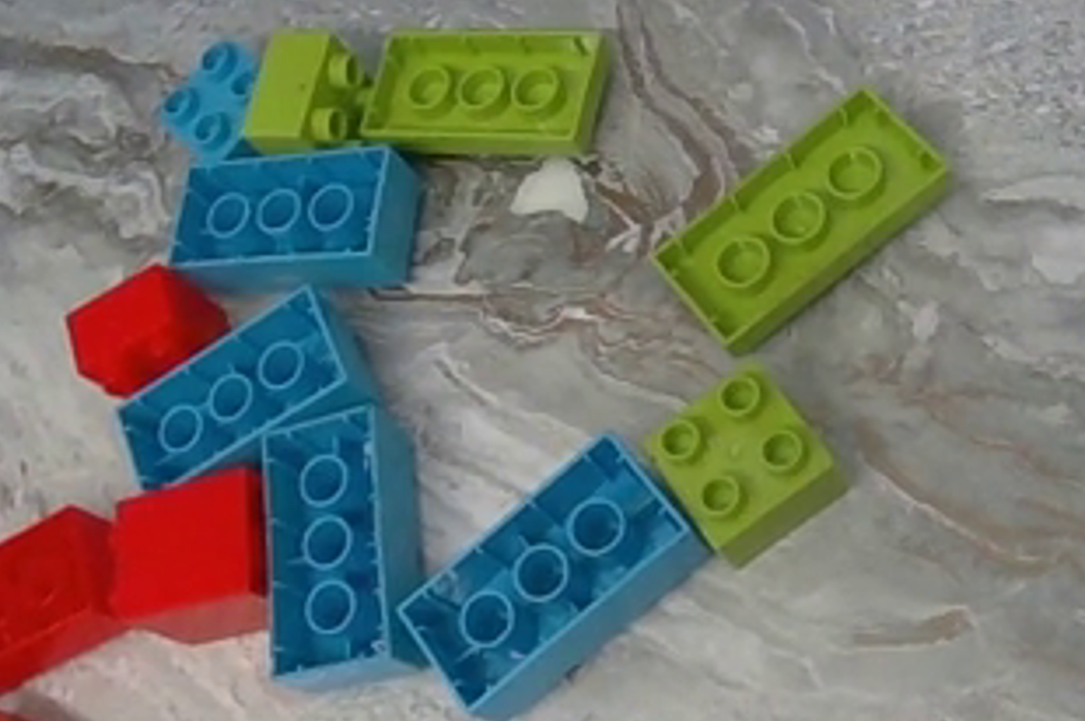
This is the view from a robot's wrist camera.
After a horizontal flip of the picture, would the yellow-green lego at (831, 201) sit further to the right or left than the yellow-green brick at (309, 89)? left
If someone looked at this image through the back of the sheet, on which side of the light blue brick at (600, 544) would they see the yellow-green brick at (309, 89), left or right? right
Which of the yellow-green lego at (831, 201) or the yellow-green brick at (309, 89) has the larger y coordinate if y increases downward in the image? the yellow-green lego
If the yellow-green lego at (831, 201) were nudged slightly to the left in the image, would the gap between it and the light blue brick at (600, 544) in the photo shrink? yes
If a loop walks image rows from top to bottom, which of the yellow-green brick at (309, 89) or the light blue brick at (600, 544) does it hit last? the light blue brick
Cropping in from just one edge, from which edge, top or bottom, would the light blue brick at (600, 544) survive longer than the yellow-green lego at (831, 201)? top
